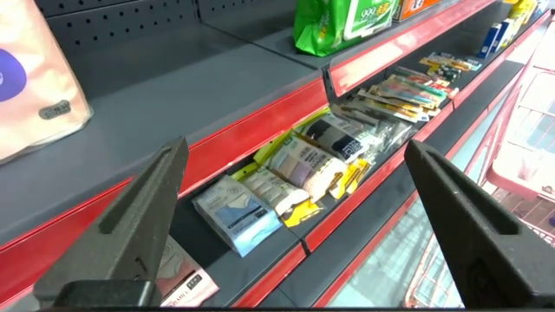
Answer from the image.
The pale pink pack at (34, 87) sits 242 millimetres from the camera.
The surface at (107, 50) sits 446 millimetres from the camera.
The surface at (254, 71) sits 375 millimetres from the camera.
